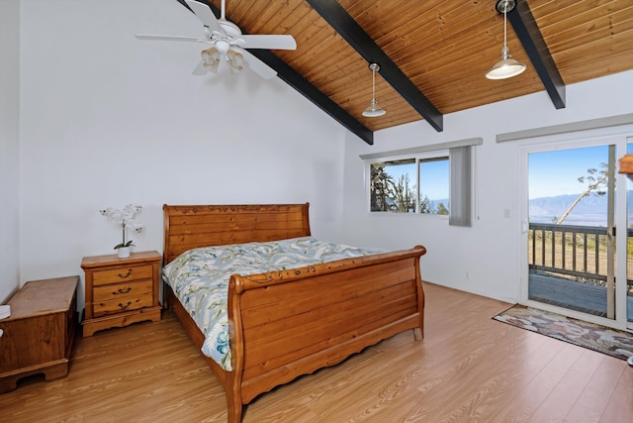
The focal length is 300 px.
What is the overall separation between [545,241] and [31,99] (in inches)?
235

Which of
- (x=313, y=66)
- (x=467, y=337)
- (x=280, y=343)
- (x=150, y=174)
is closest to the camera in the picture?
(x=280, y=343)

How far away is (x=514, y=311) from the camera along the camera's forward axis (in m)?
3.59

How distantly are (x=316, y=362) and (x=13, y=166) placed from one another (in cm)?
319

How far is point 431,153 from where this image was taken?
4.76 meters

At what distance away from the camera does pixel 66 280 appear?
3023 mm

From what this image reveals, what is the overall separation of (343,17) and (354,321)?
310 centimetres

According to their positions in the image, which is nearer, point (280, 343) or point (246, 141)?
point (280, 343)

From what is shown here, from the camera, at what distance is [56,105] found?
310 cm

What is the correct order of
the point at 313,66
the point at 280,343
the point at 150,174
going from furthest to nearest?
the point at 313,66 > the point at 150,174 > the point at 280,343

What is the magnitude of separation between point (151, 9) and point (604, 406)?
5618 mm

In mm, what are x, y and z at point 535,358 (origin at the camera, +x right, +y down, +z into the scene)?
(1845, 1233, 2525)

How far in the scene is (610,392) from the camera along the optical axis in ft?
6.77

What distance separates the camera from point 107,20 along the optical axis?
336 cm

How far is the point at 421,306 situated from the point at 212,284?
195 cm

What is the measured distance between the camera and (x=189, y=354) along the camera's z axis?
8.56 feet

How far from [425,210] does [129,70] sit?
451 centimetres

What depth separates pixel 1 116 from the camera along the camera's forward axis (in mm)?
2436

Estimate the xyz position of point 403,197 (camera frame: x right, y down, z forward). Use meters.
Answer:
(1.51, -0.24, 5.24)

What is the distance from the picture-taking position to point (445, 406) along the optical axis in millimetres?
1943

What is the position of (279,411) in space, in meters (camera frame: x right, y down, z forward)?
(-0.24, 1.27, 1.90)

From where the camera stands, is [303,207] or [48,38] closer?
[48,38]

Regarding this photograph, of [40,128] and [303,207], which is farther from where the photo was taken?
[303,207]
